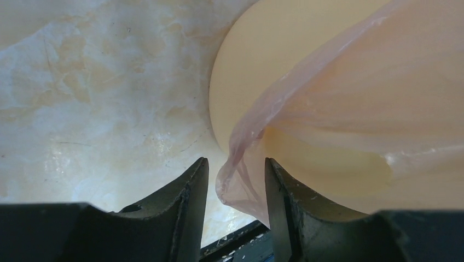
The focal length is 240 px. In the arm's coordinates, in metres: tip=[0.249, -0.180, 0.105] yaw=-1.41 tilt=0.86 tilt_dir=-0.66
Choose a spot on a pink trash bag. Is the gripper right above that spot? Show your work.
Pink trash bag: at (374, 89)
Spot straight below the gripper: (170, 127)
Error right in the image ≈ 0.106 m
Error up in the image ≈ 0.041 m
Image right, in the arm's axes = (cos(yaw), sin(yaw)) = (cos(-1.41), sin(-1.41)) = (0.160, -0.987)
Image up, in the arm's axes = (-sin(yaw), cos(yaw)) = (0.987, 0.160)
Move = error right · image right + error up · image up = 0.106 · (0.160, -0.987) + 0.041 · (0.987, 0.160) = (0.057, -0.098) m
Goal = tip + move = (0.249, -0.180) + (0.057, -0.098) = (0.306, -0.278) m
Distance to move = √(0.057² + (-0.098)²) = 0.113 m
Lined up (within 0.02 m)? 0.113 ≥ 0.02, so no
